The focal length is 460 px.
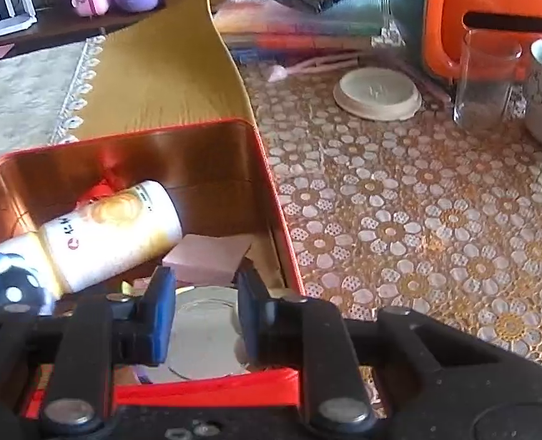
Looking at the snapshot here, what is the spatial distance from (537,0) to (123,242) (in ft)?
1.335

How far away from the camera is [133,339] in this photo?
97mm

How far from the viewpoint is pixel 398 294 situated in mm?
274

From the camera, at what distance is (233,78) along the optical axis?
0.431 metres

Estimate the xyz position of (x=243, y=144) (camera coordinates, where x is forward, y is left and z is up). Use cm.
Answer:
(30.2, 1.8, 5.0)

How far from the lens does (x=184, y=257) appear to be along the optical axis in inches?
10.22

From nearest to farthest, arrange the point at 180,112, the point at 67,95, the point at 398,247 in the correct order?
the point at 398,247, the point at 180,112, the point at 67,95

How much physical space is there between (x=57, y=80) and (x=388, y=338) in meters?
0.526

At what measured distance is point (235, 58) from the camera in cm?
48.4

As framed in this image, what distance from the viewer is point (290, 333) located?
99 millimetres

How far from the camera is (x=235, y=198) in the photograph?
327 mm

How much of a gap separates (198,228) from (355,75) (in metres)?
0.235

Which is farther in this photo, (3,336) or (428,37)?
(428,37)

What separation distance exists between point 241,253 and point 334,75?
273mm

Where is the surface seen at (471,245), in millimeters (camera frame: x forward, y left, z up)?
(296, -137, -20)

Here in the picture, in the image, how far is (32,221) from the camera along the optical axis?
1.040ft

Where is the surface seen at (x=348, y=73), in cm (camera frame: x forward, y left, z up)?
(44.2, -7.9, 14.3)

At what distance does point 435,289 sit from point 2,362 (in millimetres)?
255

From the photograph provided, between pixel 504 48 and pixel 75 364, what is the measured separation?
0.427 m

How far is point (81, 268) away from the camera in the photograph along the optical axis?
24.2 cm

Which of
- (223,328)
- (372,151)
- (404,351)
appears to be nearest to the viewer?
(404,351)

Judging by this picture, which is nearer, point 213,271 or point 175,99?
point 213,271

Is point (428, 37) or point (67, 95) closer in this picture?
point (428, 37)
